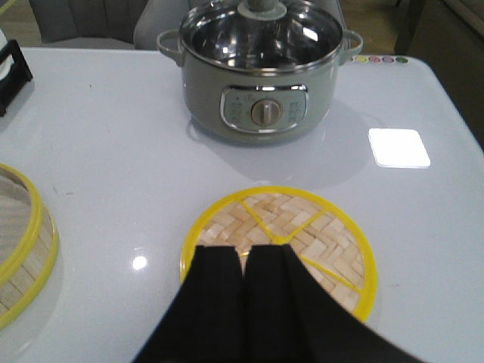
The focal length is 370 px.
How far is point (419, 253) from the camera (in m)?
0.457
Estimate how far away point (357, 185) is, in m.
0.531
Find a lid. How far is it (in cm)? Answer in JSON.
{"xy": [306, 34], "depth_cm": 54.8}
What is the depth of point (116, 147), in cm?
57.3
